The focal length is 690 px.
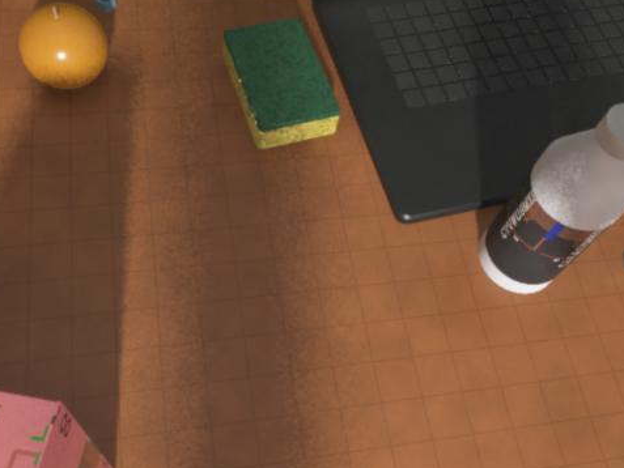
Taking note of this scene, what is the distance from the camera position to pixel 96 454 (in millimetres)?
350

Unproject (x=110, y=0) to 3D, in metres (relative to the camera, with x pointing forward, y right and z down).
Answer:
(0.581, -0.171, -0.199)

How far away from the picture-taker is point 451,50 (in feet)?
1.957

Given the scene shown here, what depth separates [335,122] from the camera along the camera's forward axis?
0.540 meters

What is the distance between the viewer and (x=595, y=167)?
0.393 metres

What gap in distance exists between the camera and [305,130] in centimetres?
53.5

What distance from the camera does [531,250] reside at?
0.458 meters

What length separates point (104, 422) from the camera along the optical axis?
0.429 meters

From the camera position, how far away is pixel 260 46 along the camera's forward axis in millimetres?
550

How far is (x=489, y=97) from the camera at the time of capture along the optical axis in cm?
57.8
